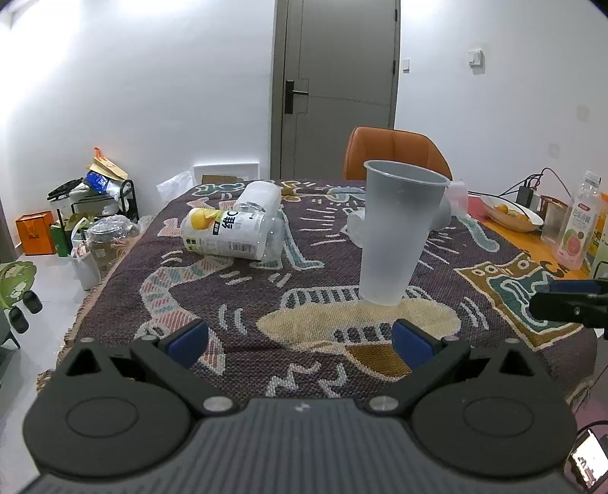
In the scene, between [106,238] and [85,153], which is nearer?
[106,238]

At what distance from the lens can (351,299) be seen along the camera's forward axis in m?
0.316

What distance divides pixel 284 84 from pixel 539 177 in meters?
1.563

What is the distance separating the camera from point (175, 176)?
5.436 feet

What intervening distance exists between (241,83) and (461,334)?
6.054 feet

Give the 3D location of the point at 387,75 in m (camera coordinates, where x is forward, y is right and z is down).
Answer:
(1.662, 0.616, -1.279)

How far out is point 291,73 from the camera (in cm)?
158.1

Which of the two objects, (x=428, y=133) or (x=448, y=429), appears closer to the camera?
(x=448, y=429)

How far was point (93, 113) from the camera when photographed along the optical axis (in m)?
1.401

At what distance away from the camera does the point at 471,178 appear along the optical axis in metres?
1.168

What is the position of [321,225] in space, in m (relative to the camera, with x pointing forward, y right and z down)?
(0.487, 0.035, -0.049)

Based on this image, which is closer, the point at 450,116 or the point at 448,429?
the point at 448,429

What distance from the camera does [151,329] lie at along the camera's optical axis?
248 mm

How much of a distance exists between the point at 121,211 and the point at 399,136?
67.78 inches

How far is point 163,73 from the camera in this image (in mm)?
1410

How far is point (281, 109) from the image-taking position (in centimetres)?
169.1

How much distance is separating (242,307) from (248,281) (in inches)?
1.89

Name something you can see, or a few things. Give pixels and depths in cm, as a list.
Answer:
- cup (397,236): 25.4 cm
- blanket (236,293): 31.4 cm
